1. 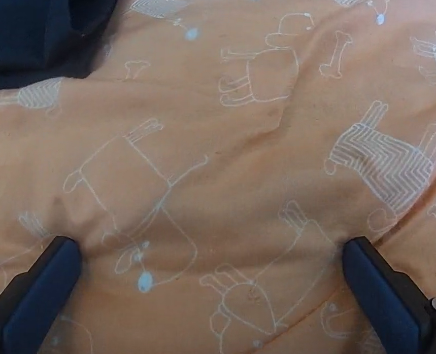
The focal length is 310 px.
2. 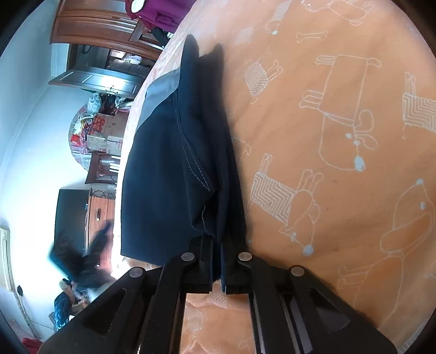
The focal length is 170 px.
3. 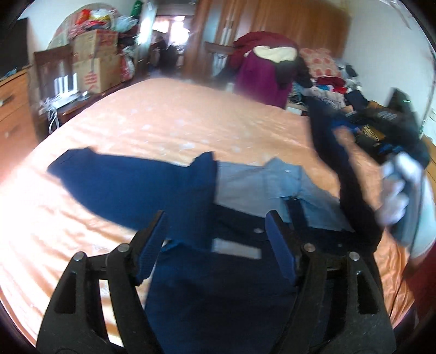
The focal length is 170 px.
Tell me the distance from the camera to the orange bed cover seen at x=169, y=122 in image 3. 552 mm
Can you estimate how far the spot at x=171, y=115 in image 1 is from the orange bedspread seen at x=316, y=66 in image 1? 63 mm
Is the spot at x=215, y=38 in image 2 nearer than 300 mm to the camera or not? yes
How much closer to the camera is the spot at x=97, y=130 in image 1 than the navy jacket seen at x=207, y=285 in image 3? 78 mm
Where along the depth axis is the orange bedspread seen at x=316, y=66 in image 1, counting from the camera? 120 mm
